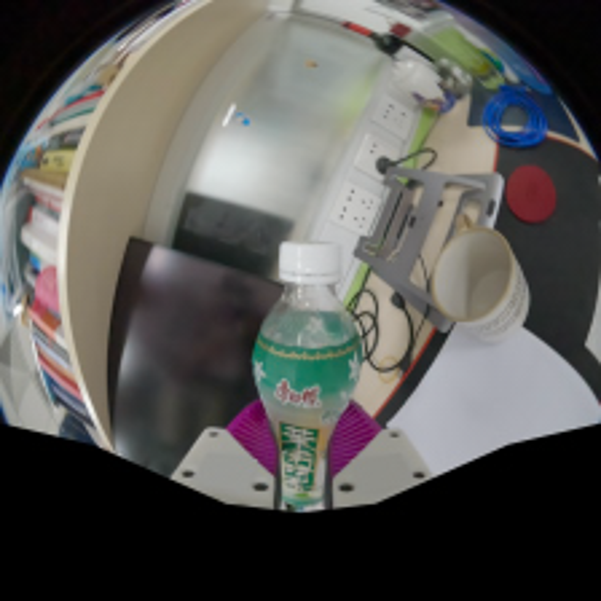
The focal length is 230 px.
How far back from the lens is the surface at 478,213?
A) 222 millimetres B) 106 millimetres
A
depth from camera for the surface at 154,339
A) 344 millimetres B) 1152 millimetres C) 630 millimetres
A
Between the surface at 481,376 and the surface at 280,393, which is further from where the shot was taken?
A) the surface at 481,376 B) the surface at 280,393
A
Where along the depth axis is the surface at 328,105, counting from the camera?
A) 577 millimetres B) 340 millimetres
B
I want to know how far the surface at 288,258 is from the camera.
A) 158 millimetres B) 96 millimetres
B
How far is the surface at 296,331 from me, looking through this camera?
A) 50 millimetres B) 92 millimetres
B
